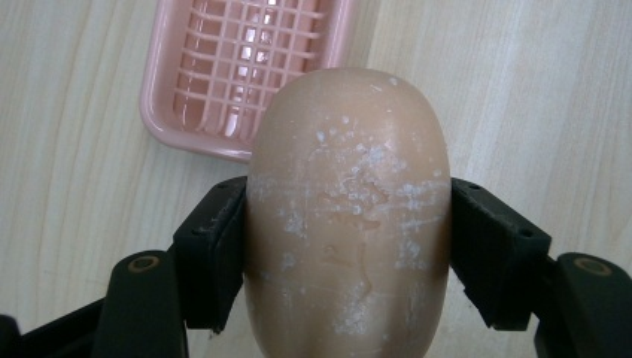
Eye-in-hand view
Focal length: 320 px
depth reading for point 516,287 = 0.069 meters
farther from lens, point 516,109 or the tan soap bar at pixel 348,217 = Point 516,109
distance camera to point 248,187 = 0.086 meters
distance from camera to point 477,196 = 0.085 meters
